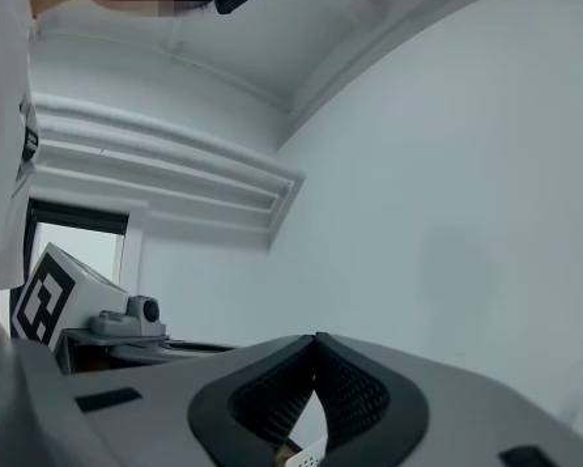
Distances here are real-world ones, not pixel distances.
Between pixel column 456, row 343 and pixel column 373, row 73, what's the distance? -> approx. 1395 mm
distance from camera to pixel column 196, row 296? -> approx. 1267 mm
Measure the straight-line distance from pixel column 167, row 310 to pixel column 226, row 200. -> approx. 881 mm
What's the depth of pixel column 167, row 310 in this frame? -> approx. 1150 mm
